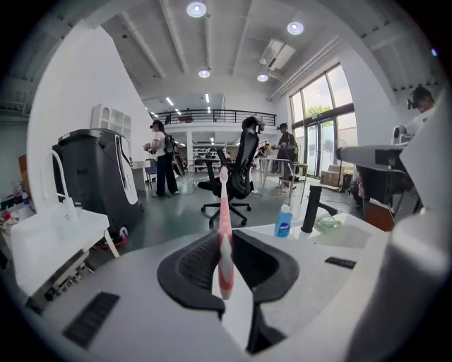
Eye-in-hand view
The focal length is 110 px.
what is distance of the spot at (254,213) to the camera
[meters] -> 1.361 m
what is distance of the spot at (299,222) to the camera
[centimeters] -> 35.4 cm
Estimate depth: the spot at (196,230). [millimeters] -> 1021 mm
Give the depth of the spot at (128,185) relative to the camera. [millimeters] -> 925 mm
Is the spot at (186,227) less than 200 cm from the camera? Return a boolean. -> True
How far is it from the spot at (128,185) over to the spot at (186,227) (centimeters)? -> 79.9 cm
